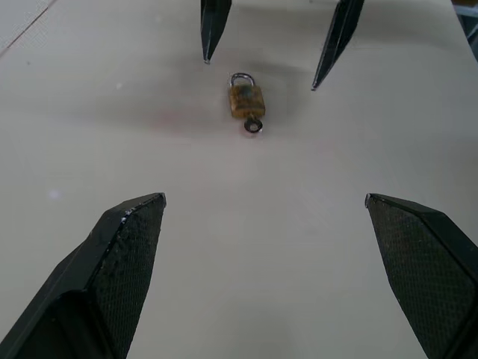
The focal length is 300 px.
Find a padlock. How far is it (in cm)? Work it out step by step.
Location: (246, 99)
Edges: (231, 104), (263, 100)
Size in pixels = √((263 - 231)² + (104 - 100)²) = 32 px
Real size ≈ 2.1 cm
Distance from the camera = focal length × real size / size in pixels = 300 × 2.1 / 32 = 19.7 cm
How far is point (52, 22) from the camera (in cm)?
24.5
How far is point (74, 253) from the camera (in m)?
0.066
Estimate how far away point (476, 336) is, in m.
0.059
